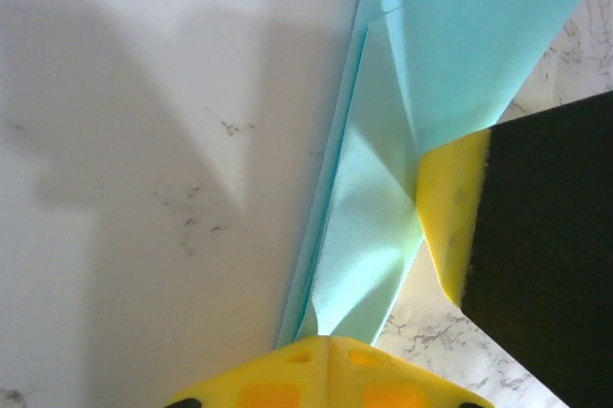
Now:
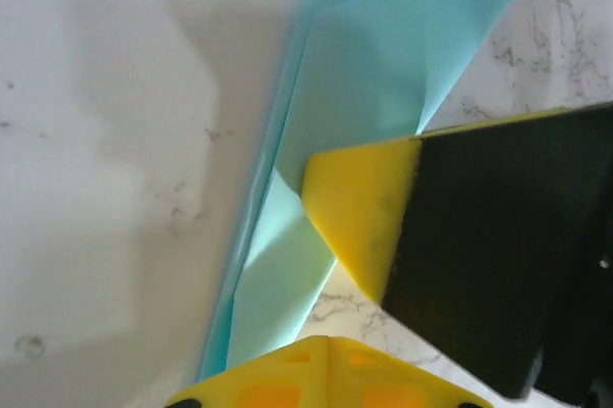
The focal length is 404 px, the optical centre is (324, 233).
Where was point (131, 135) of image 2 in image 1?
[132, 127]
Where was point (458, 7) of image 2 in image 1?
out of view
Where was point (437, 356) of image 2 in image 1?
[483, 380]
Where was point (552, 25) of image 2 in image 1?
[581, 12]
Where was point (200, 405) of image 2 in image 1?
on the gripper
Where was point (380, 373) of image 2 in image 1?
on the gripper
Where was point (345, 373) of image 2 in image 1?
on the gripper
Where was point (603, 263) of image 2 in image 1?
out of view
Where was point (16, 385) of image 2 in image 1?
out of view
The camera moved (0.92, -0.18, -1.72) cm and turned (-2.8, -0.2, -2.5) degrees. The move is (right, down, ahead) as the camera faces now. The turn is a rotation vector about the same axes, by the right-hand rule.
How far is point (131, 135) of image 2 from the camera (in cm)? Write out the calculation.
In image 1: (132, 127)
Lens distortion: small
Corrected for the turn = (132, 127) rotated by (2.8, 0.2, 2.5) degrees = (136, 97)
Shift in y = 97 − 135 = -38 px
Pixels from centre = 97 − 233 = -136 px
Depth = (focal length × move down − pixels from centre × move ahead) ÷ shift = (404 × (-0.18) − (-136) × (-1.72)) ÷ (-38) = (-72.72 − 233.92) ÷ (-38) = -306.64 ÷ (-38) = 8.1 cm
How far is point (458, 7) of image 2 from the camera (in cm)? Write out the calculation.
In image 1: out of view, so can't triangulate
Depth by eye ≈ 12.7 cm
